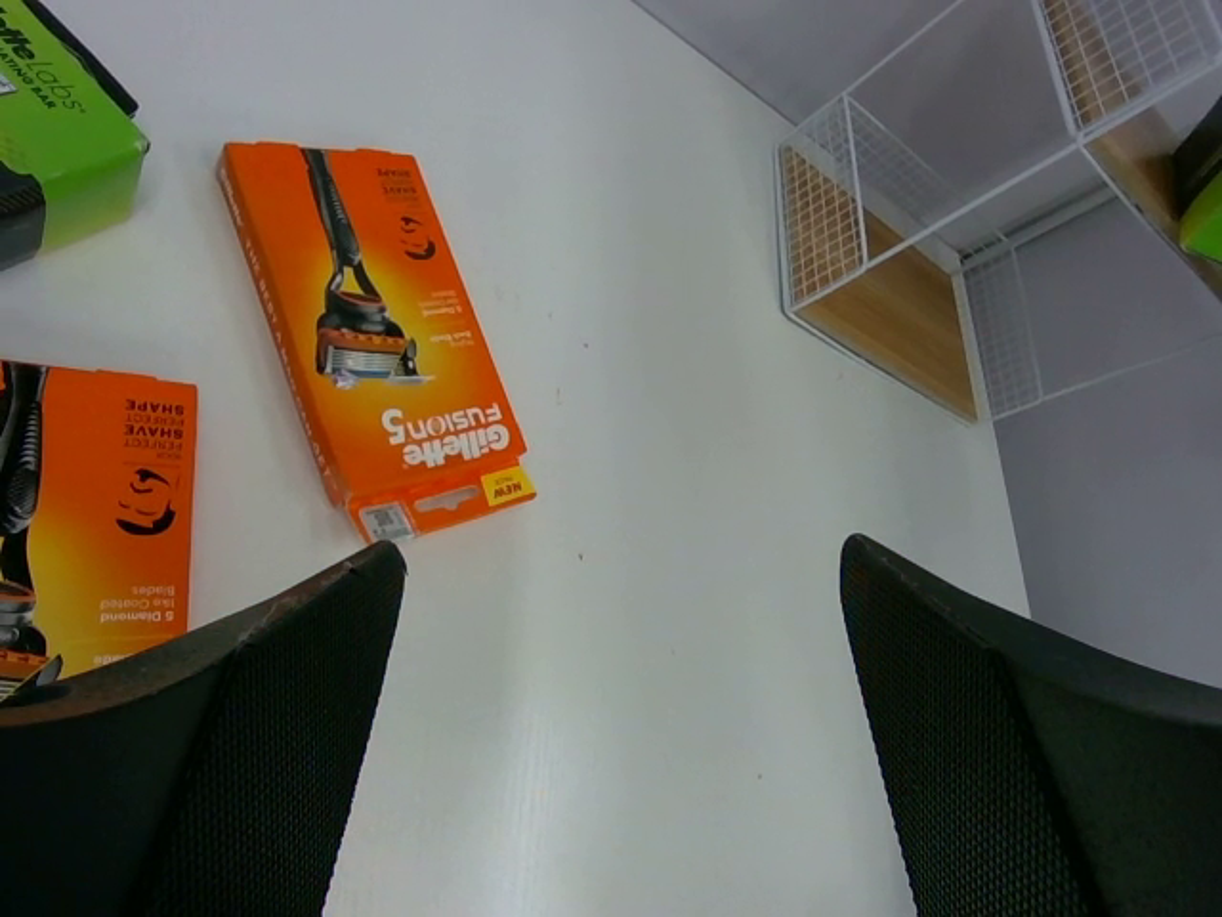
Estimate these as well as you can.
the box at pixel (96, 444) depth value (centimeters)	27.0
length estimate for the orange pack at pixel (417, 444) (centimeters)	19.6
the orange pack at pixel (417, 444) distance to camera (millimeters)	354
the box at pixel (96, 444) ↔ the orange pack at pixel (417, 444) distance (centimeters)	12.7
